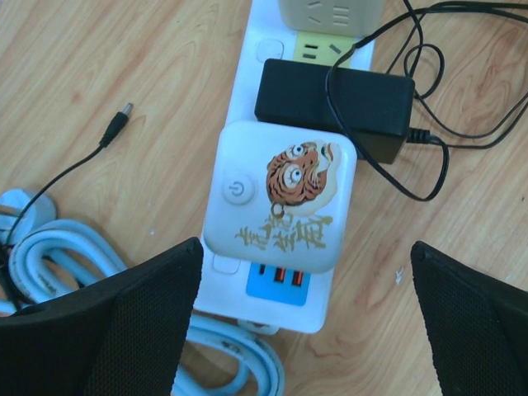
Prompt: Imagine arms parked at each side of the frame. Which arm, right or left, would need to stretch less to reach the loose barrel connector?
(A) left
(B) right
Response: (A) left

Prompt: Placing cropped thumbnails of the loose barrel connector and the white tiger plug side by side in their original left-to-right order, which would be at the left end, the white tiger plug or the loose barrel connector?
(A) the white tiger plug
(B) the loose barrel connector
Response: (B) the loose barrel connector

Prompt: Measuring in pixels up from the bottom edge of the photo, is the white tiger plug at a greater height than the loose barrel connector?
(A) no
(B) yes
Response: (A) no

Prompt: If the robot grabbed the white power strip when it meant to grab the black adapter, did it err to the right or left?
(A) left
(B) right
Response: (A) left

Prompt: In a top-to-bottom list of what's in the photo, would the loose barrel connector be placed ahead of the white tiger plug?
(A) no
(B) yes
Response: (B) yes

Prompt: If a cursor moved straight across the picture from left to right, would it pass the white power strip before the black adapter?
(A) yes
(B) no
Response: (A) yes

